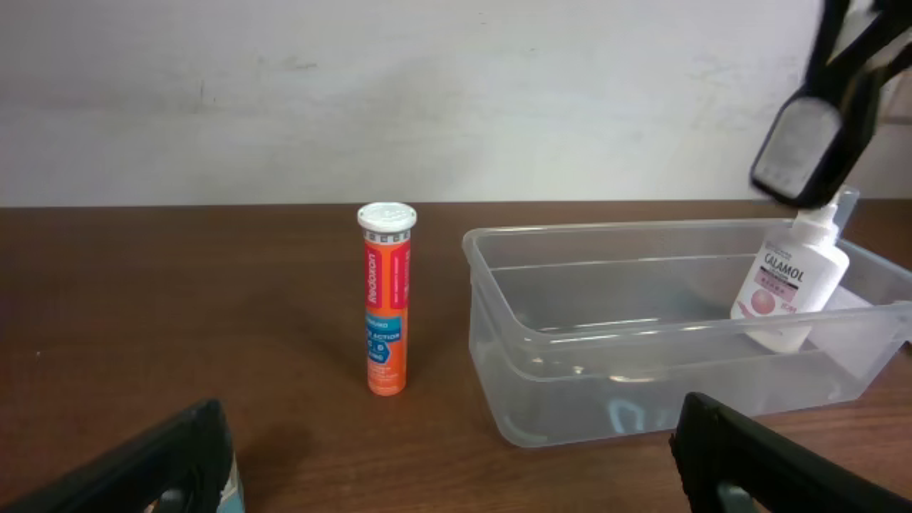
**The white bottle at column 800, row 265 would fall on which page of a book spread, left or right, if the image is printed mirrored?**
left

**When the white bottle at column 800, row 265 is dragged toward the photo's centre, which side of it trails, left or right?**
right

